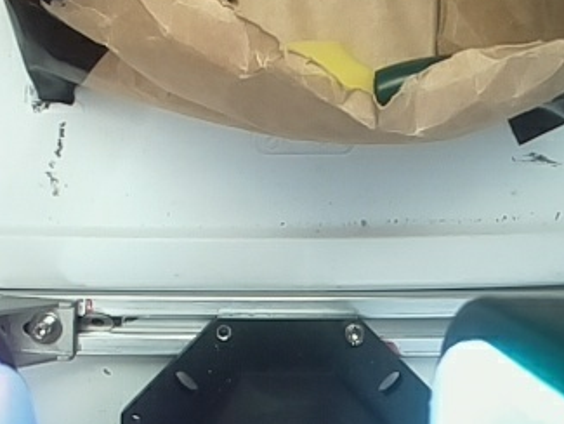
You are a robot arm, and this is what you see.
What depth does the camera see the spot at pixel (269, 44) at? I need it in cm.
15.3
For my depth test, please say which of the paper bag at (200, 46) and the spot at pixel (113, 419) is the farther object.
spot at pixel (113, 419)
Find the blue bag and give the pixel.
no blue bag in view
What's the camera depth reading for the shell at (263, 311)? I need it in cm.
no shell in view
